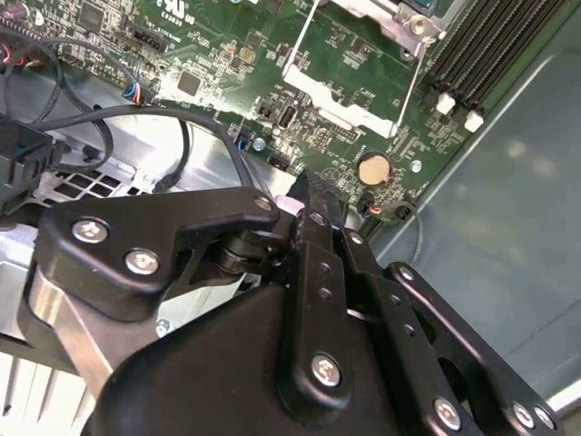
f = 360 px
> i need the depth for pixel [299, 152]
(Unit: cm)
22.8 cm
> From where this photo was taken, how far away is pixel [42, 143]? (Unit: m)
0.172 m
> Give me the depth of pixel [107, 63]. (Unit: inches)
7.9 in
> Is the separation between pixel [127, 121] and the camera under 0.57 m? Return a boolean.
True
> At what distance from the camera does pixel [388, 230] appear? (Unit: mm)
262 mm
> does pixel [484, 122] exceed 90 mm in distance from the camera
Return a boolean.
True
